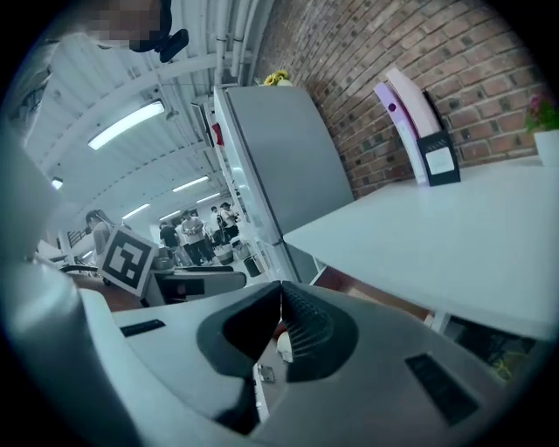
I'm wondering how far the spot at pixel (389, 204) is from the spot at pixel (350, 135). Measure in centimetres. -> 57.6 cm
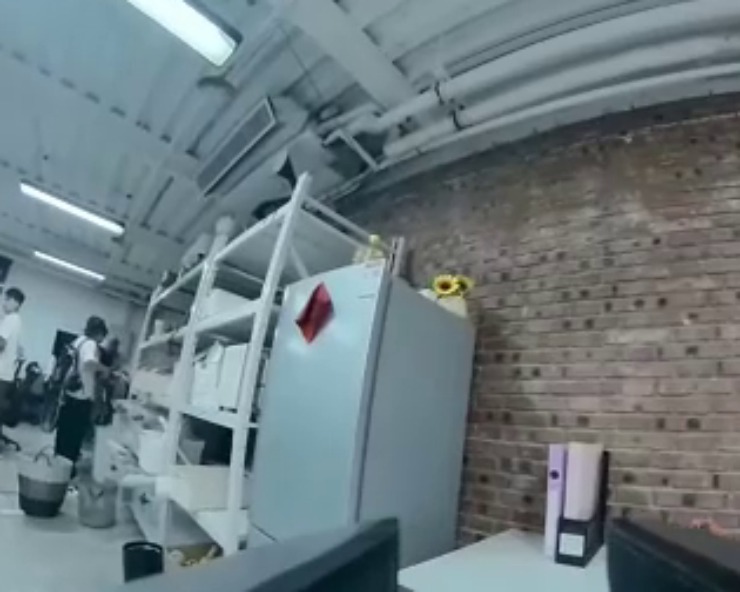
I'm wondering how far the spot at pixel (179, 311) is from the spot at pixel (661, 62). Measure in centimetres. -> 421.7 cm
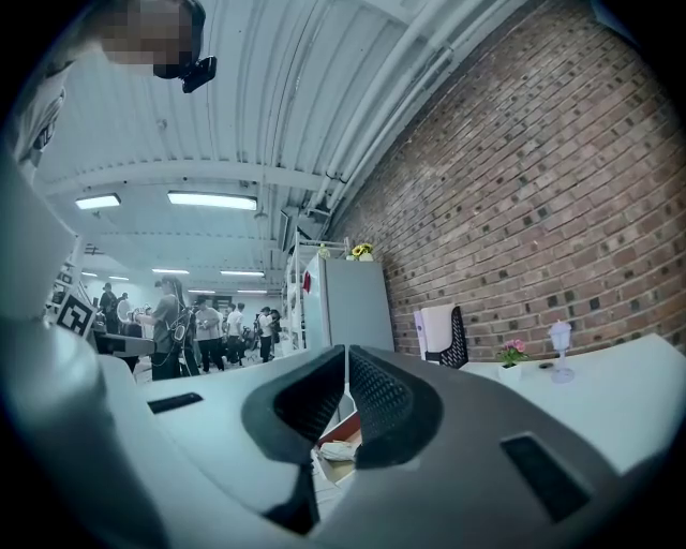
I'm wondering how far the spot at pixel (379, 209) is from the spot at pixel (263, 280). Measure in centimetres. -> 466.0 cm
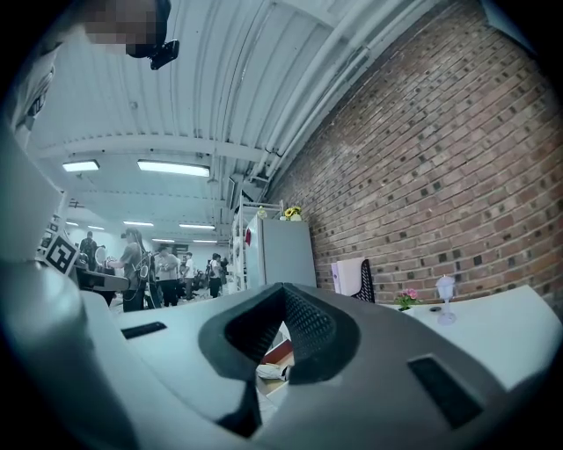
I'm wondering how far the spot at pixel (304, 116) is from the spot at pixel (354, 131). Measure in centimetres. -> 60.7 cm
